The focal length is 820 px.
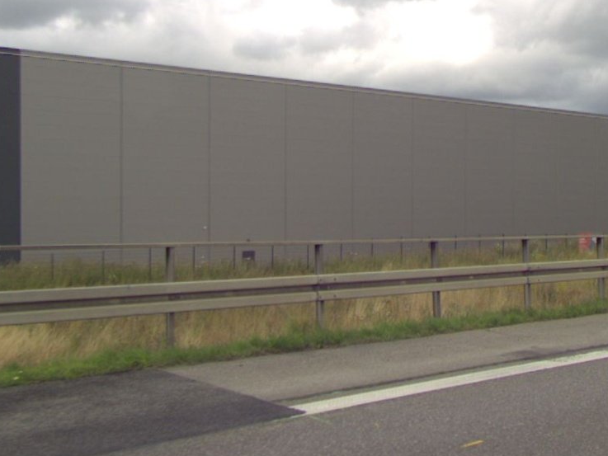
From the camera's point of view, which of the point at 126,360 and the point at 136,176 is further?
the point at 136,176

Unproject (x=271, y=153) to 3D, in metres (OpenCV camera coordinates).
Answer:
(-2.76, -6.15, 70.74)

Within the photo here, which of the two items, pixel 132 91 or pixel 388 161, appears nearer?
pixel 132 91

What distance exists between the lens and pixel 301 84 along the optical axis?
7222 centimetres

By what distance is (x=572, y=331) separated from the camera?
10.0 m

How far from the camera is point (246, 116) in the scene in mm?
69297

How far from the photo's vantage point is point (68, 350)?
79.4 feet

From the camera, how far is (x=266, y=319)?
2885 cm

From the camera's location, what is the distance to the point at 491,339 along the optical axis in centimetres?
946

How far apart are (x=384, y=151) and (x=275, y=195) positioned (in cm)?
1288

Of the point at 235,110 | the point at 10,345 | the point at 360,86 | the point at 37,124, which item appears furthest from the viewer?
the point at 360,86

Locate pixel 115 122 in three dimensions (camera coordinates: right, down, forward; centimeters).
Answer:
(-1406, -770, 6320)

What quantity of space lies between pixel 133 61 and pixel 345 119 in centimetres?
2035

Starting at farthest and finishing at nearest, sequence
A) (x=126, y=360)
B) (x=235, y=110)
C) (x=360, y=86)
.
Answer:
(x=360, y=86)
(x=235, y=110)
(x=126, y=360)

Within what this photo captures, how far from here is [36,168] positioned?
60.3 meters

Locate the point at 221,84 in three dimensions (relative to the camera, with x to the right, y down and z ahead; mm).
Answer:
(-6690, -11365, 67869)

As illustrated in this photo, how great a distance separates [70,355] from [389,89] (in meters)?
58.5

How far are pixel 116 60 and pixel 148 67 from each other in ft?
8.35

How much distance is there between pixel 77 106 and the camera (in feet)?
202

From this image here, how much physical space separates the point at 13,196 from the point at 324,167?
26.7 m

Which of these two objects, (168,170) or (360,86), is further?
(360,86)

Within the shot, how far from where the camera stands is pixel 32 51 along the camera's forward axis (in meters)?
59.7

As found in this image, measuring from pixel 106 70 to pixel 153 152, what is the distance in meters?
6.94
